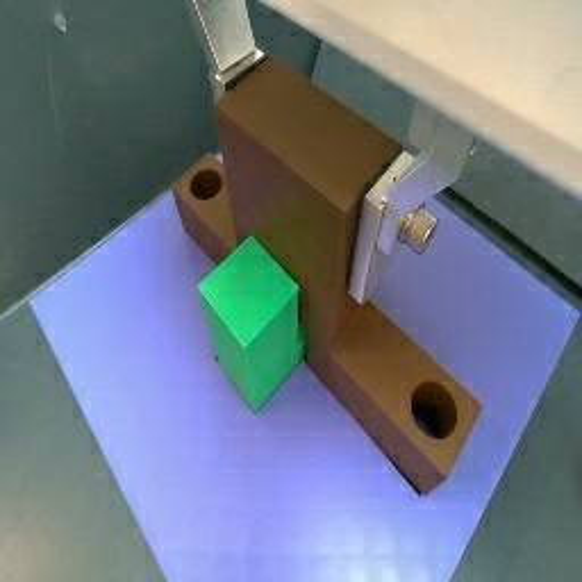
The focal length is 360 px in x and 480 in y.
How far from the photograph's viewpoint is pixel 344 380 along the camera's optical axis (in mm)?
166

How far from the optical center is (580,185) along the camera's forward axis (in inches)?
2.36

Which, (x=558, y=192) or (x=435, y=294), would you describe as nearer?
(x=435, y=294)

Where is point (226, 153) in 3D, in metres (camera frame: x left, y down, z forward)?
(0.023, -0.041, 0.140)

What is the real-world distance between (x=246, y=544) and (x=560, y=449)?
20.6 cm

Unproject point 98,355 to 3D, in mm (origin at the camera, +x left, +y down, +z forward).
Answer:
(100, 26, 190)

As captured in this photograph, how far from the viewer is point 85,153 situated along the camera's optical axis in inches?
10.60

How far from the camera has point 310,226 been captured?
0.121 meters

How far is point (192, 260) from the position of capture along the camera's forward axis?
0.722 ft

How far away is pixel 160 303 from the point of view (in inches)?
8.10

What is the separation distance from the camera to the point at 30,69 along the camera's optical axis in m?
0.232

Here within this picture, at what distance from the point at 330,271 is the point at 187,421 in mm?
98

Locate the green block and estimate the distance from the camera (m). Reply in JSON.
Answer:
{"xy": [255, 323], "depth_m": 0.139}

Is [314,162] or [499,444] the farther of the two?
[499,444]

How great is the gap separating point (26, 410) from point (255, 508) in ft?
0.569

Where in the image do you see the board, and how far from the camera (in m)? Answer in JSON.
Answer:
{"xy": [137, 433], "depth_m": 0.173}

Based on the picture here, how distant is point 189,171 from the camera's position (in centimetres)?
21.7

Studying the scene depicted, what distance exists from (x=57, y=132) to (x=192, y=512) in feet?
0.730

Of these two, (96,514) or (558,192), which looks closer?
(96,514)
